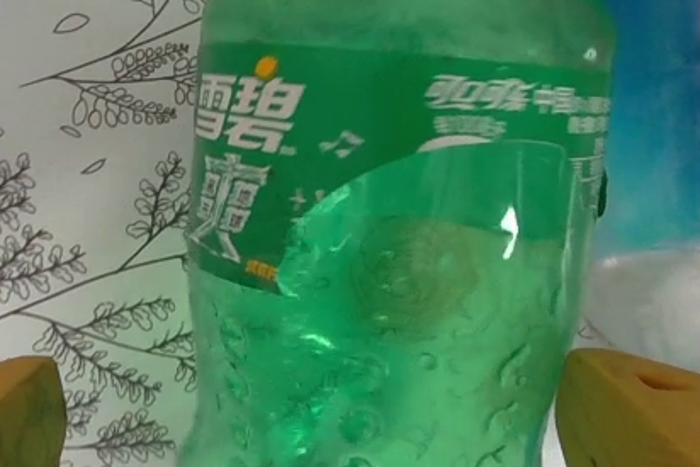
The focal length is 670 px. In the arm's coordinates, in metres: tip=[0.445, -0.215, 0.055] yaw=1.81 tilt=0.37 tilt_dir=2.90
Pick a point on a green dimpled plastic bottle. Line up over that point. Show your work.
Green dimpled plastic bottle: at (389, 208)
Spot straight below the gripper: (310, 386)
Error right in the image ≈ 0.008 m
Error up in the image ≈ 0.028 m
Image right, in the arm's axes = (cos(yaw), sin(yaw)) = (cos(1.81), sin(1.81)) = (-0.237, 0.972)
Image up, in the arm's axes = (-sin(yaw), cos(yaw)) = (-0.972, -0.237)
Move = error right × image right + error up × image up = 0.008 × (-0.237, 0.972) + 0.028 × (-0.972, -0.237) = (-0.029, 0.001) m
Target = tip + move = (0.445, -0.215) + (-0.029, 0.001) = (0.416, -0.214) m
Length of the move = √((-0.029)² + 0.001²) = 0.029 m
Lined up already (within 0.02 m)? 0.029 ≥ 0.02, so no
